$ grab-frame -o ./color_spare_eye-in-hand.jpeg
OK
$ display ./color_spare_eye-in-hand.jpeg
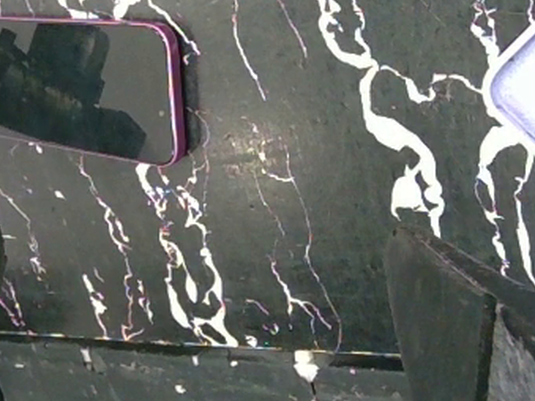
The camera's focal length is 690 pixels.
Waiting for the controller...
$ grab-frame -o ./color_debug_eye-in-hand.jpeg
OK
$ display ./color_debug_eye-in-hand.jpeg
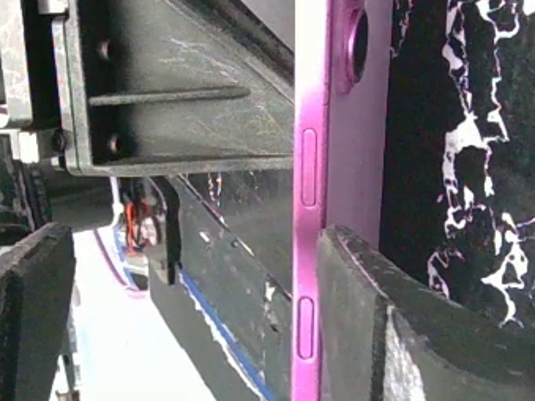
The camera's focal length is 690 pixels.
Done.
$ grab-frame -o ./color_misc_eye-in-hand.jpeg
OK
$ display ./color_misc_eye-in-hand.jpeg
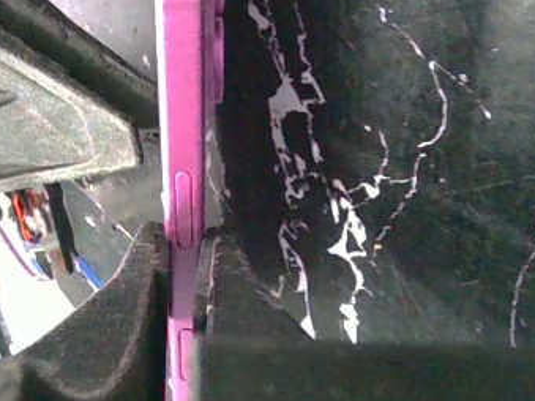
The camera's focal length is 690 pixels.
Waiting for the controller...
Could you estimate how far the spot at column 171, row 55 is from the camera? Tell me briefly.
I'd estimate 0.106 m.
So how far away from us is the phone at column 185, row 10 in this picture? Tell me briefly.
Its depth is about 0.102 m.
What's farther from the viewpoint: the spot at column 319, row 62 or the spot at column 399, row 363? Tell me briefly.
That's the spot at column 319, row 62.
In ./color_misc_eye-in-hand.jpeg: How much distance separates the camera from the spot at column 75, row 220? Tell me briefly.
About 0.388 m from the camera.
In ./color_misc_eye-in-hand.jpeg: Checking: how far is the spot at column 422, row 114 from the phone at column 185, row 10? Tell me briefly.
Just about 0.051 m.
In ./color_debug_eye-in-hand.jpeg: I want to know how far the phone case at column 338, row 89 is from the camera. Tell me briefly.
Roughly 0.149 m.
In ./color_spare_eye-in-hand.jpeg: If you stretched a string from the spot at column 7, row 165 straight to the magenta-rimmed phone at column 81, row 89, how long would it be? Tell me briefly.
Estimated: 0.096 m.
